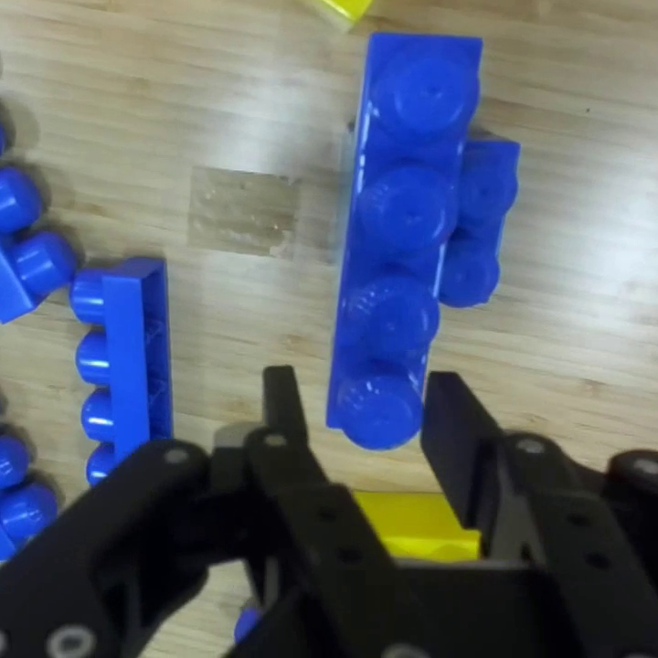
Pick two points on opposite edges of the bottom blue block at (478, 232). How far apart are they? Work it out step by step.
Actual size ~ 6.1 cm
Endpoints: (464, 306), (497, 139)
Size in pixels = sqrt((497 - 464)**2 + (306 - 139)**2) = 170 px
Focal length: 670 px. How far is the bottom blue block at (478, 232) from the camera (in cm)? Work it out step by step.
Distance = focal length * actual size / size in pixels = 670 * 6.1 / 170 = 24.0 cm
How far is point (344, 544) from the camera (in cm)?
9.0
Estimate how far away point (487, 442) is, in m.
0.134
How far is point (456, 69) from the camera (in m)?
0.175
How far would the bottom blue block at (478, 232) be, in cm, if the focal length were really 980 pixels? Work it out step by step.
Distance = focal length * actual size / size in pixels = 980 * 6.1 / 170 = 35.2 cm
